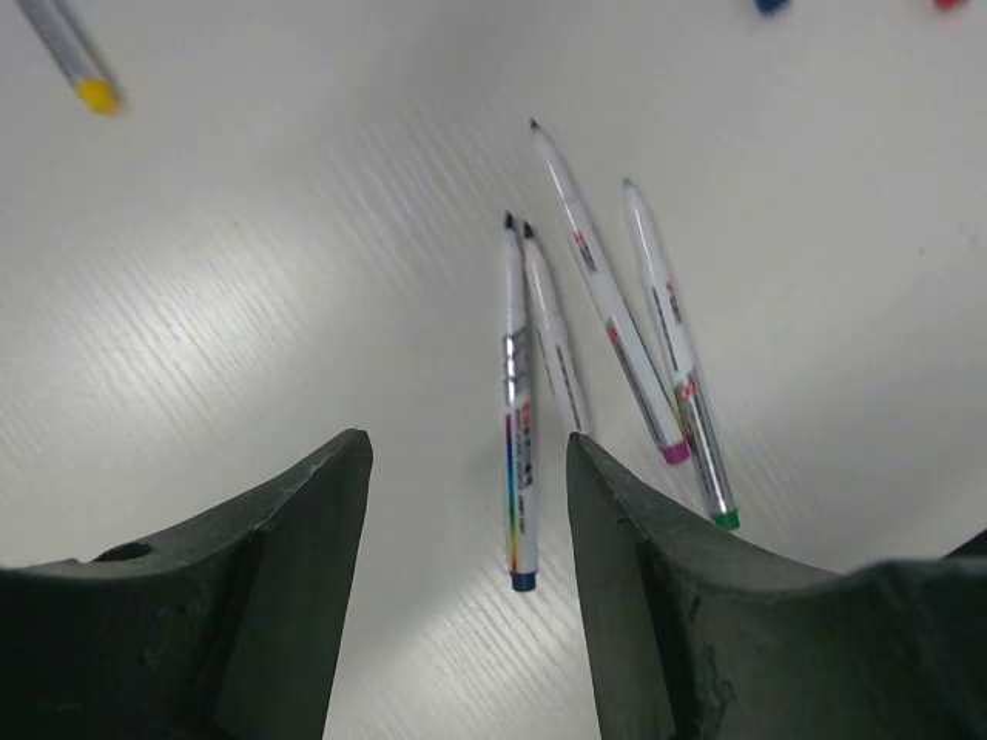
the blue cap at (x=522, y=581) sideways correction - 0.010 m to the right.
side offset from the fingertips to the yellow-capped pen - 0.157 m to the left.
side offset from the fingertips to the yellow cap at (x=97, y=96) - 0.143 m to the left.
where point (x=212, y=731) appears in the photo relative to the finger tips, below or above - Below.
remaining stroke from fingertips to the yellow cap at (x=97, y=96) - 0.128 m.
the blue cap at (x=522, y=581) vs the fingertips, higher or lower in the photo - Lower.
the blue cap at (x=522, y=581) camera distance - 0.216 m.
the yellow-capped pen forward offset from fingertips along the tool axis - 0.146 m.
